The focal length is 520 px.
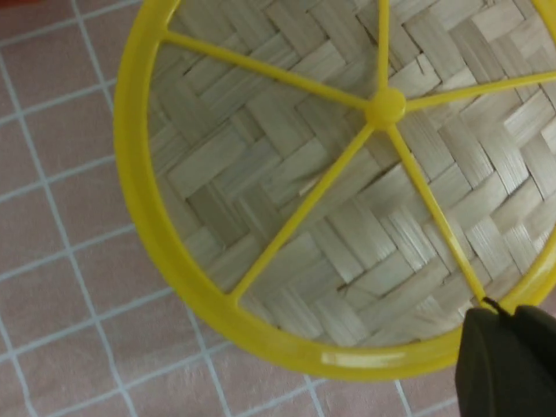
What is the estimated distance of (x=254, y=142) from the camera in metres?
0.215

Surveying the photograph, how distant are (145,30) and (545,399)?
8.00 inches

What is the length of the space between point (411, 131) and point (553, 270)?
0.086 m

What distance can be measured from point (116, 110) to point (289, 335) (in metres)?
0.120

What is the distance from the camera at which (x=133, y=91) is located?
225 millimetres

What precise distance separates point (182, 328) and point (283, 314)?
107mm

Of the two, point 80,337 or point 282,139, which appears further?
point 80,337

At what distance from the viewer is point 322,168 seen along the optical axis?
0.213m

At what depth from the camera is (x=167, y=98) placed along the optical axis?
0.223 meters

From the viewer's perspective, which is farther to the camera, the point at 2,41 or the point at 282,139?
the point at 2,41

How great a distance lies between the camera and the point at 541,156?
22.3cm

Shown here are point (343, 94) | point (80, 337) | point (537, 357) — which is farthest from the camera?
point (80, 337)

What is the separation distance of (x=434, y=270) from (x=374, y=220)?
0.108 feet

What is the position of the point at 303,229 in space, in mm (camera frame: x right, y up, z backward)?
(11, -8, -214)

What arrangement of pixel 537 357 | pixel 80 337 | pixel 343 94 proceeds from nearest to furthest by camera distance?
pixel 537 357 → pixel 343 94 → pixel 80 337

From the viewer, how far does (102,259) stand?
30.2 cm

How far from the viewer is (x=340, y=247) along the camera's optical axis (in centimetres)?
21.5

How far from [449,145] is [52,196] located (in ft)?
0.716

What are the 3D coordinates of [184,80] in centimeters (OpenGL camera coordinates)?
(-3.9, 5.3, -22.2)

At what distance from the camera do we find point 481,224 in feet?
0.711

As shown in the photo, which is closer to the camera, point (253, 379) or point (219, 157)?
point (219, 157)

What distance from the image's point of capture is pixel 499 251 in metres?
0.218

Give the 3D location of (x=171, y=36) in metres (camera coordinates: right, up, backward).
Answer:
(-0.044, 0.072, -0.222)
